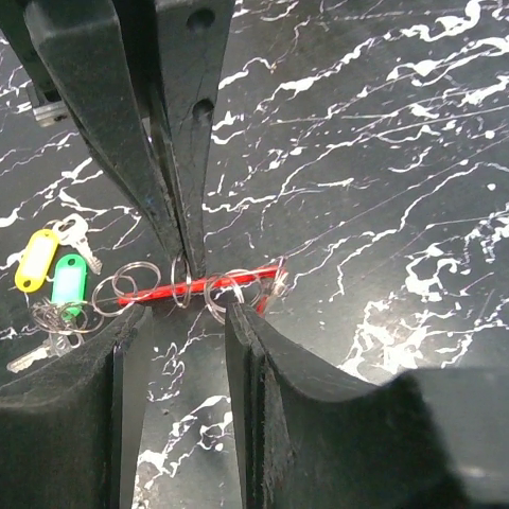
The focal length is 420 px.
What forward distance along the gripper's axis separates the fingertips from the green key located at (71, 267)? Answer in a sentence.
The forward offset of the green key located at (71, 267) from the gripper's fingertips along the gripper's axis is 4.1 in.
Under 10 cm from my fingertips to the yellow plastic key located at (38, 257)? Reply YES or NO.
NO
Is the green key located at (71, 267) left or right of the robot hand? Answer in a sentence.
The green key located at (71, 267) is positioned to the gripper's left.
